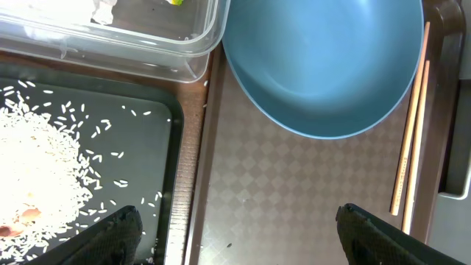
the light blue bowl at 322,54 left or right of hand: Right.
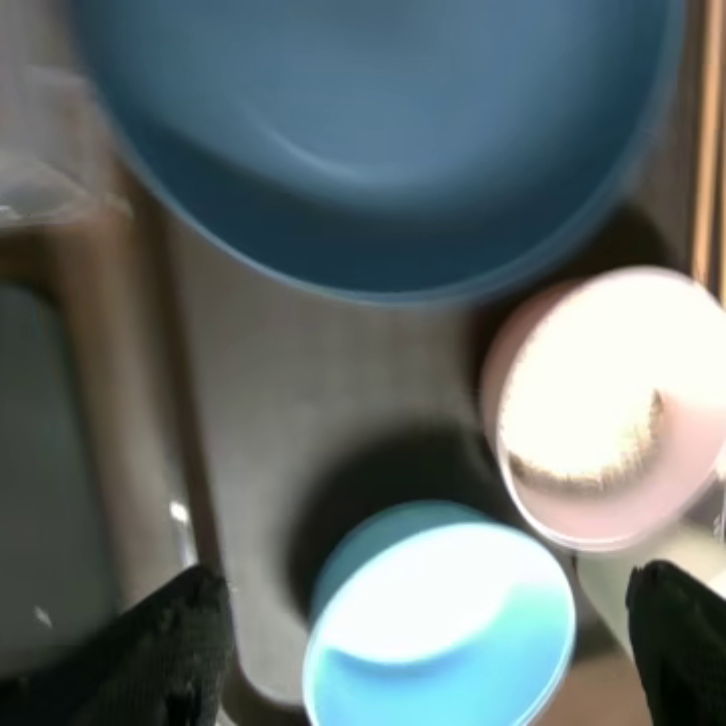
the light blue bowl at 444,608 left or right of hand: Right.
